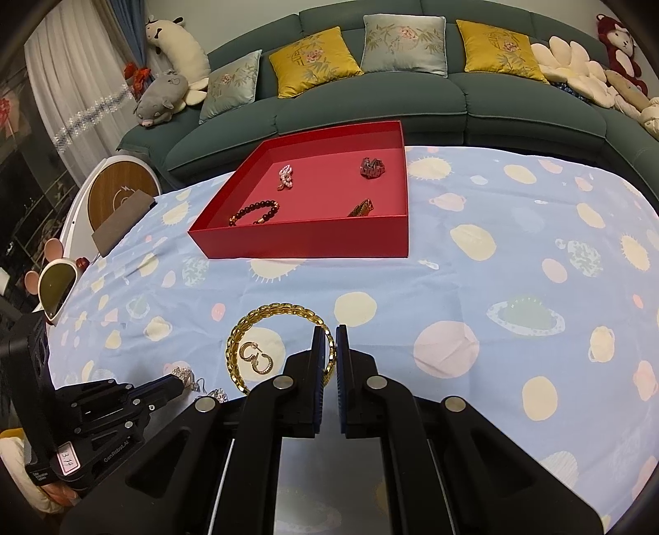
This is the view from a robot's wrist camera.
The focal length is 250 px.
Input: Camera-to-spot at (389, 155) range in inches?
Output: Roughly 13.9 in.
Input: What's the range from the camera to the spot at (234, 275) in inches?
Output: Roughly 10.3 in.
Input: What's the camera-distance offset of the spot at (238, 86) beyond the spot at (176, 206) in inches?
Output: Roughly 23.6 in.
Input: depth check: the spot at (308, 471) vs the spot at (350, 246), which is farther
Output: The spot at (350, 246).
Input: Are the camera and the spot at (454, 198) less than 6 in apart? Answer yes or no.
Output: No.
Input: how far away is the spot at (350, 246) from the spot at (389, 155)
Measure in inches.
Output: Roughly 8.3 in.
